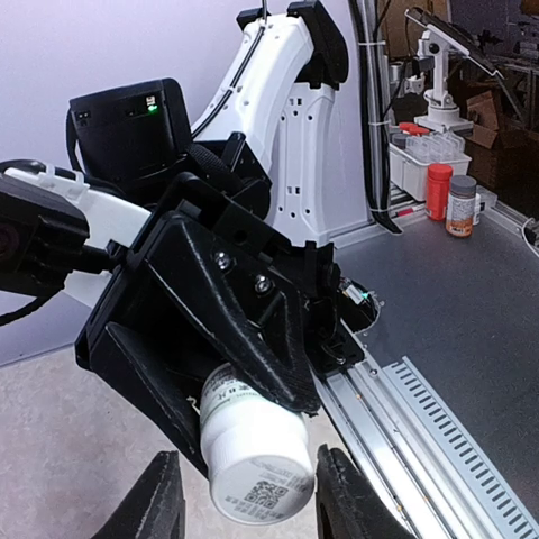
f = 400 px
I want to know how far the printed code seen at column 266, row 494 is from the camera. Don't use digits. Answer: eight centimetres
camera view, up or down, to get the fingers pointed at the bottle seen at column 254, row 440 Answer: up
